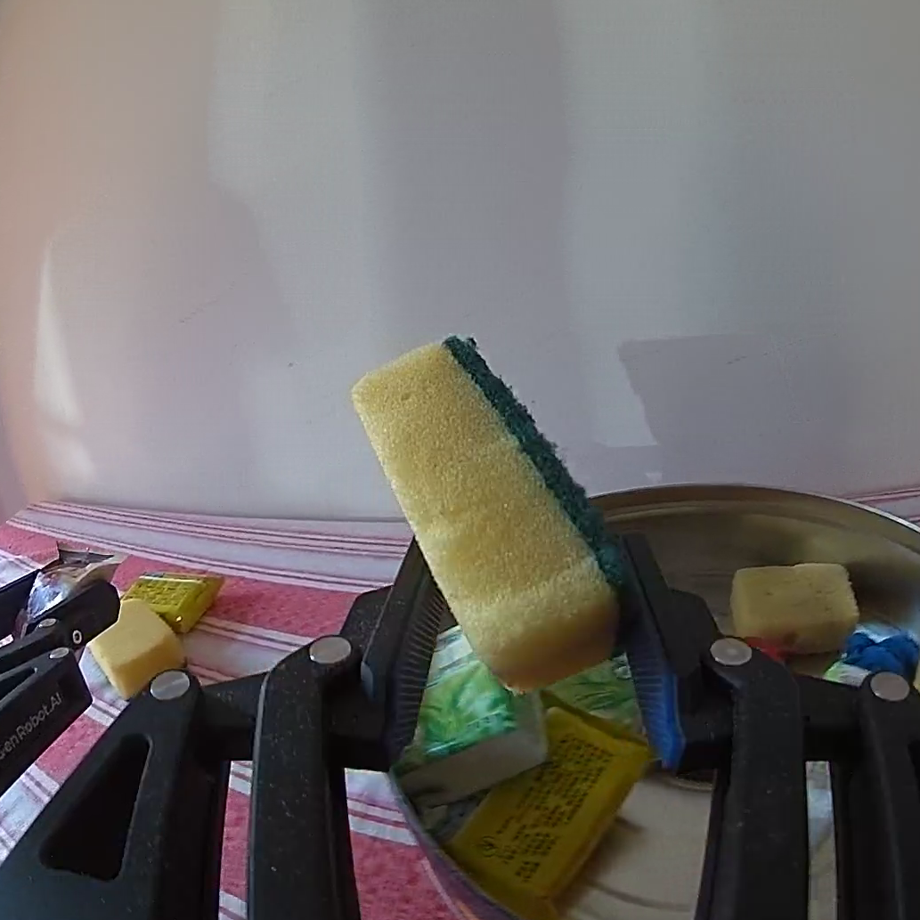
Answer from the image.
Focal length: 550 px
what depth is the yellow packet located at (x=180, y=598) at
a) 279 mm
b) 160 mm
a
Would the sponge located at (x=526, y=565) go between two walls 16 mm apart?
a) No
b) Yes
a
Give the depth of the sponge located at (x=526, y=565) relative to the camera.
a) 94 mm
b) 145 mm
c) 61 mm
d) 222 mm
a
